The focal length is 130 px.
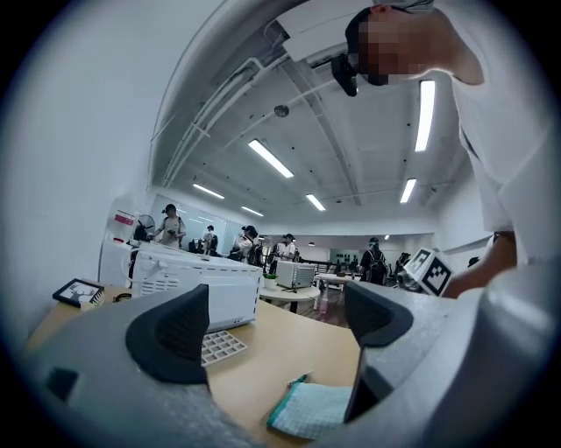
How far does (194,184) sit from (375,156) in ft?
18.139

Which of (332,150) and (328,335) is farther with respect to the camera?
(332,150)

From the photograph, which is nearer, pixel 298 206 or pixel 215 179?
pixel 215 179

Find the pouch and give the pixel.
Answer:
(320,411)

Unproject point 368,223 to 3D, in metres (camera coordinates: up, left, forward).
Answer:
(-0.099, -3.434, 4.639)

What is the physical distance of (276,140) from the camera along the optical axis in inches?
116.04

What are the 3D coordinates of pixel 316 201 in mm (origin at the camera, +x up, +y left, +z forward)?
(621, -1149, 4116)

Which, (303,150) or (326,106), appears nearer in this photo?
(326,106)

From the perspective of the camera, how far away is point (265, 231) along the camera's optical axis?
20.939 ft

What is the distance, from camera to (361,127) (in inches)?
80.17

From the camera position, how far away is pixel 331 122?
2.090m

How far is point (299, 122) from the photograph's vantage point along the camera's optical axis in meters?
2.351

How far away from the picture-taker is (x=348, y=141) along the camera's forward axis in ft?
8.023

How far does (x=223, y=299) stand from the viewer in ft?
1.231

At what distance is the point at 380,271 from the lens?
1.759 m

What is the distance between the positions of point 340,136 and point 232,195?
502.9 centimetres

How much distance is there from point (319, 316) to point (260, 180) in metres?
4.543

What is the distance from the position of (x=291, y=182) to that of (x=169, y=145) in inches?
160.40
